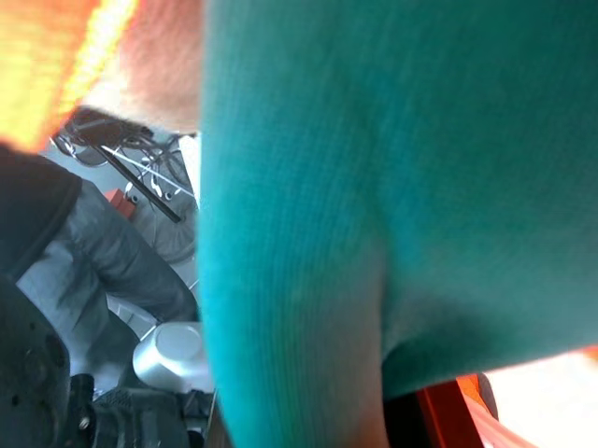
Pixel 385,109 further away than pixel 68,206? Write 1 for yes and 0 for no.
0
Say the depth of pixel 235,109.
around 48 mm
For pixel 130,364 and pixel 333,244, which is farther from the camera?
pixel 130,364
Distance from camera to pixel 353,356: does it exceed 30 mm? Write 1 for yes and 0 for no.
1
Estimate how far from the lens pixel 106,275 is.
around 821 mm
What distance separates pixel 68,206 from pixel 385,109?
around 867 mm
